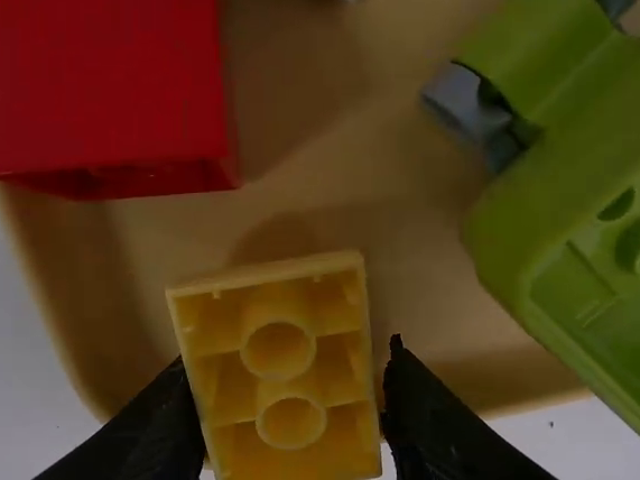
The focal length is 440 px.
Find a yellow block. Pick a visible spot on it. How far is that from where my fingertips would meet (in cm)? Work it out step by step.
Where the fingertips would meet: pixel (293, 374), depth ≈ 9.5 cm
Yellow block: pixel (215, 390), depth ≈ 8.0 cm
Forward = object depth − fingertip depth = 8.0 − 9.5 = -1.5 cm
Right of the fingertips ≈ -1.4 cm
Down from the fingertips ≈ -0.2 cm
Total distance = √(forward² + right² + down²) = √((-1.5)² + (-1.4)² + (-0.2)²) = 2.1 cm
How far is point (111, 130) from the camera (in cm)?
5.4
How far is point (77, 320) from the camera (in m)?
0.09
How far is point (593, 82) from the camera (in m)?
0.07
